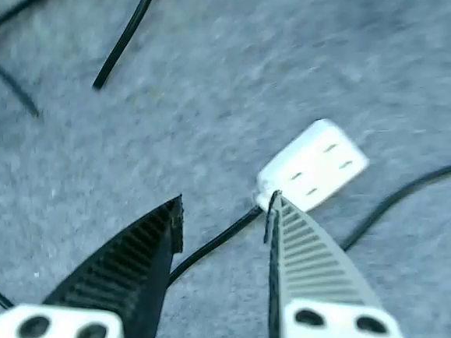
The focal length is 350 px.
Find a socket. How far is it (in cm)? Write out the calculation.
Position in the image: (312, 164)
Edge pixels: (283, 148), (327, 198)
Span in the image = √((327 − 283)² + (198 − 148)²) = 67 px
Physical span ≈ 3.4 cm
Distance from the camera = focal length × physical span ÷ span in the image = 350 × 3.4 ÷ 67 = 17.8 cm
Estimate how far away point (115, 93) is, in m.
0.19
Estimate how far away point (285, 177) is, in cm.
17.8
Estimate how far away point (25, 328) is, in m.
0.07
